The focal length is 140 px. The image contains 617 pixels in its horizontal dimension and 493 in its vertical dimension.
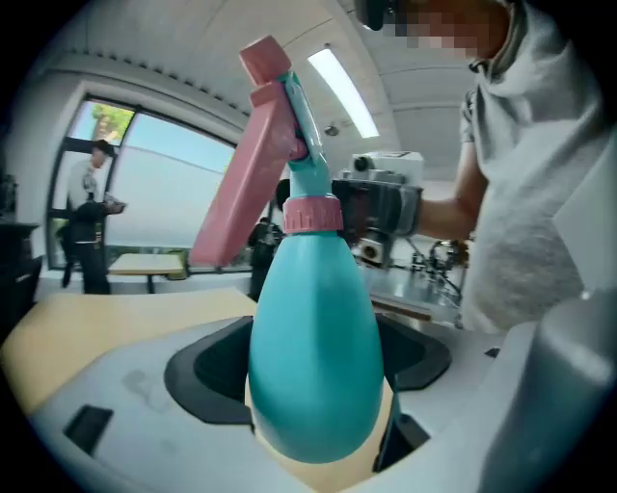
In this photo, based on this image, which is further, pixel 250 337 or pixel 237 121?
pixel 237 121

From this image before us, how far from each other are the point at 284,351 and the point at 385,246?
143mm

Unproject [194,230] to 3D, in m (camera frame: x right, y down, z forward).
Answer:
(-1.578, -0.209, 1.647)

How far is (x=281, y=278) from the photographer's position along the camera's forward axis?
8.3 cm

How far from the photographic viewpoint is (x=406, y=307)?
176.4 cm

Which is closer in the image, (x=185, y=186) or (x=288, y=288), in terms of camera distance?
(x=288, y=288)

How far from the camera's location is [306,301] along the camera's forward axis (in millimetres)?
73

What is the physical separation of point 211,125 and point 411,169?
2382mm

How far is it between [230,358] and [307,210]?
0.337 ft

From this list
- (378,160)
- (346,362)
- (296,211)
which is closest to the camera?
(346,362)

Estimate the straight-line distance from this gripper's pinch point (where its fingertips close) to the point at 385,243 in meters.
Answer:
0.104

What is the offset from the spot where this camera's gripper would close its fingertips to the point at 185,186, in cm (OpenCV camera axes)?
(-162.3, -82.4, 133.5)

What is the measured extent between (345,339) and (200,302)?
0.669 meters

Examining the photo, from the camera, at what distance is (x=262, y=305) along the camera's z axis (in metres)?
0.083

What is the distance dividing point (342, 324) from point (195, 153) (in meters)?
2.406

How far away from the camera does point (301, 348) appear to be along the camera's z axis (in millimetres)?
65

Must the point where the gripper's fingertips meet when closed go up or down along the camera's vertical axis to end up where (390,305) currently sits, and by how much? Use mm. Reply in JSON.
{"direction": "down", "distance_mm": 814}

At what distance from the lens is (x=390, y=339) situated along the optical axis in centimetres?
7.5

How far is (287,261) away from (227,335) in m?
0.056

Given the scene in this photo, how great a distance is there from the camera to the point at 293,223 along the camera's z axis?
9.0cm

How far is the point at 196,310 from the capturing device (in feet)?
1.432

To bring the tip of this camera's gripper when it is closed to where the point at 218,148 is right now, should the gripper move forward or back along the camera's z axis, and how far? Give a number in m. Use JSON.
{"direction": "forward", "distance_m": 1.515}

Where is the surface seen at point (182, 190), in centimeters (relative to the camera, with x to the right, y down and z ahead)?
(-164.2, -71.7, 143.0)

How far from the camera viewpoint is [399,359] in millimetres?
66

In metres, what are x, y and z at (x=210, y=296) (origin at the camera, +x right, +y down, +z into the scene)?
(-0.463, 0.232, 0.571)

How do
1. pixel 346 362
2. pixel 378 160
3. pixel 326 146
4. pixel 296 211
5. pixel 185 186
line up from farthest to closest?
pixel 326 146, pixel 185 186, pixel 378 160, pixel 296 211, pixel 346 362
